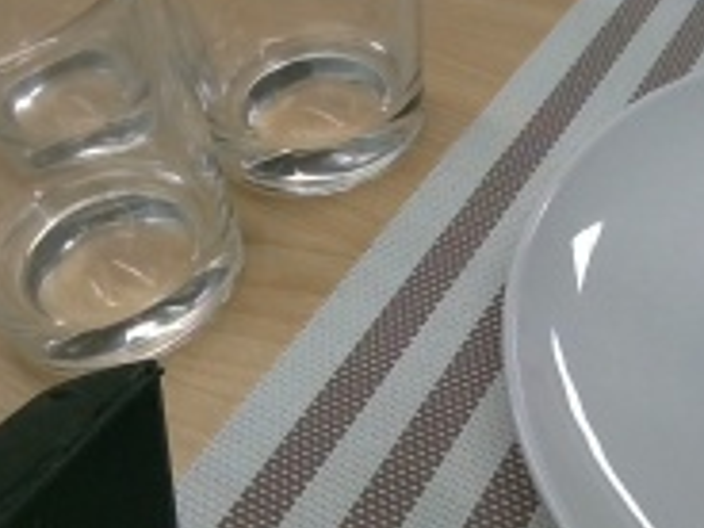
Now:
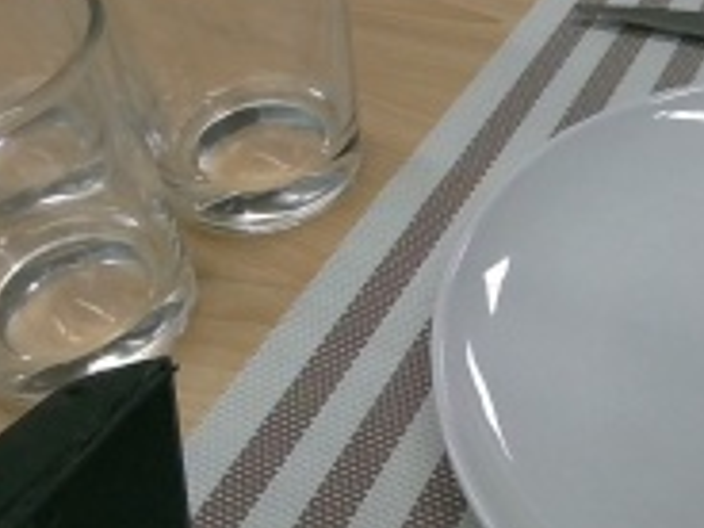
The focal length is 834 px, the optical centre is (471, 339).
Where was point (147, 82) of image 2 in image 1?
[197, 22]
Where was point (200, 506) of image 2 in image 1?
[240, 493]
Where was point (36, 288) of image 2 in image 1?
[72, 247]
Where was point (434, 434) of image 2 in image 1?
[505, 419]
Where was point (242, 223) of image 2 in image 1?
[293, 184]
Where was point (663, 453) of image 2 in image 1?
out of view
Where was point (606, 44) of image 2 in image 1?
[690, 2]
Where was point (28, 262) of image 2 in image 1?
[64, 218]
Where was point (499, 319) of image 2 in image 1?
[576, 298]
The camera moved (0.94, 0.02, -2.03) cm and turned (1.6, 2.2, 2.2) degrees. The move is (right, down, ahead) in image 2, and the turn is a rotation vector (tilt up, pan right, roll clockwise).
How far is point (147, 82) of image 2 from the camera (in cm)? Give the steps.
Match in image 1: (197, 22)
Lens distortion: small
With the camera's turn undone = (197, 22) rotated by (-1.6, -2.2, -2.2) degrees = (152, 56)
Parallax in y = 56 - 82 = -26 px
Pixels from centre = 56 - 339 = -283 px
Depth = (focal length * move down - pixels from centre * move ahead) / parallax = (834 * 0.02 - (-283) * (-2.03)) / (-26) = (16.68 - 574.49) / (-26) = -557.81 / (-26) = 21.5 cm
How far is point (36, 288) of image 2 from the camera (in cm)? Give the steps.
Match in image 1: (72, 247)
Lens distortion: small
With the camera's turn undone = (72, 247) rotated by (-1.6, -2.2, -2.2) degrees = (30, 285)
Parallax in x = 30 - 36 = -6 px, too small to triangulate
Depth: about 18.3 cm
